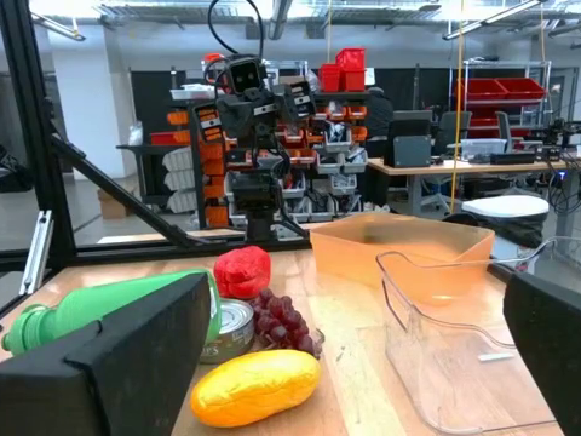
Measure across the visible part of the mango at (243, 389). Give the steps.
Actual span: about 11.3 cm
Edges: (191, 407), (319, 365)
Apparent span = sqrt((319 - 191)^2 + (407 - 365)^2) = 135 px
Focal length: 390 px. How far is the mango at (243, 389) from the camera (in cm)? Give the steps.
Depth = focal length * actual span / apparent span = 390 * 11.3 / 135 = 32.6 cm
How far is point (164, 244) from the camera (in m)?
0.753
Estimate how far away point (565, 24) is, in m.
4.797
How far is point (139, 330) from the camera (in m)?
0.071
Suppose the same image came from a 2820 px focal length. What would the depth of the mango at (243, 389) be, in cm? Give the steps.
Depth = focal length * actual span / apparent span = 2820 * 11.3 / 135 = 236.0 cm
